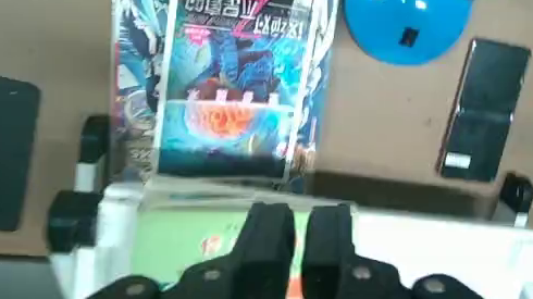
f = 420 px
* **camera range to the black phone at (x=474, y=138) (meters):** 0.491
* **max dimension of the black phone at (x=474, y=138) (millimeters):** 165
